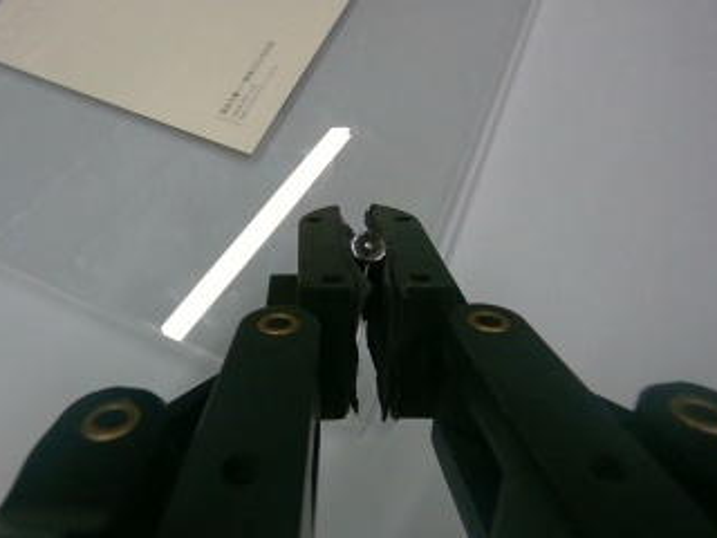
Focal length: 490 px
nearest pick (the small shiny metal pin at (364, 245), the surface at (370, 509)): small shiny metal pin at (364, 245)
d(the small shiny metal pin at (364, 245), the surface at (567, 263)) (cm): 9
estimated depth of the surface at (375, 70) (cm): 19
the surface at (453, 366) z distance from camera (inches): 3
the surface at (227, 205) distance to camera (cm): 16
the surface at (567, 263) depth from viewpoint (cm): 16
